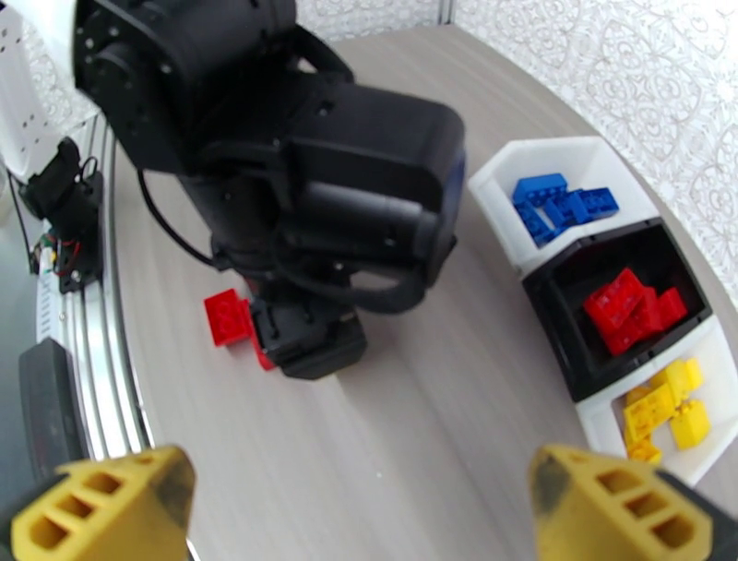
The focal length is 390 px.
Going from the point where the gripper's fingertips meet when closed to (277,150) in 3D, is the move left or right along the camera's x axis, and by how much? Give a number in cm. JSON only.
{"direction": "left", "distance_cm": 2.9}

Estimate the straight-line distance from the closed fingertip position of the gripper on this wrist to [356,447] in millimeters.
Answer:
209

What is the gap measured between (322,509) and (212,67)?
28.8cm

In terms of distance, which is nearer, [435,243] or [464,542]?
[435,243]

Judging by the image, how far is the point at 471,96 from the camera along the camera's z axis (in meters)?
0.513

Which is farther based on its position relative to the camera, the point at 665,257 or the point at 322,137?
the point at 665,257

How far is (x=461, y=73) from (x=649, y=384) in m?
0.533

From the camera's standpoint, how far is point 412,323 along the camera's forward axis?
33.5 cm

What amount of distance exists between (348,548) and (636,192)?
0.438m

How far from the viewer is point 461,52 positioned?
59.5 centimetres

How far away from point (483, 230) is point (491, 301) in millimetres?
83

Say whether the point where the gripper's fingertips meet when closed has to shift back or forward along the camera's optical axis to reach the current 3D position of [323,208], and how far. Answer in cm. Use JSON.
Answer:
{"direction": "forward", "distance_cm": 4.2}

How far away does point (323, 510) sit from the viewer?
0.843 feet

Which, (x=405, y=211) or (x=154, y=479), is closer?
(x=154, y=479)

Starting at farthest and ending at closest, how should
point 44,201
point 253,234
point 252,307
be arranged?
1. point 44,201
2. point 252,307
3. point 253,234

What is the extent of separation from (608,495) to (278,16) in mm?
167

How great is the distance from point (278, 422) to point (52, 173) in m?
0.347

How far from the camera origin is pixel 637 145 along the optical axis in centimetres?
45.4

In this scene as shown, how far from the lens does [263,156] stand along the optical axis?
4.59 inches

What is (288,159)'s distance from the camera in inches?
4.68

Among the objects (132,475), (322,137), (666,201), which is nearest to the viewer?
(132,475)

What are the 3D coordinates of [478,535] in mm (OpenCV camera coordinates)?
(90, 197, 243)

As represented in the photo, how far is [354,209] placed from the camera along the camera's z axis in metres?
0.128

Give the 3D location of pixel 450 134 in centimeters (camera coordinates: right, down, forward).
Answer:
(2.8, -4.8, 11.5)

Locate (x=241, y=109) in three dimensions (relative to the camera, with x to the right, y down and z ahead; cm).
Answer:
(-4.5, -6.4, 12.5)

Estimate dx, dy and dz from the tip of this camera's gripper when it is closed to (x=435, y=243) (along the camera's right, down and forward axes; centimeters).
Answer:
(2.1, -6.2, 3.2)

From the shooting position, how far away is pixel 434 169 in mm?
106
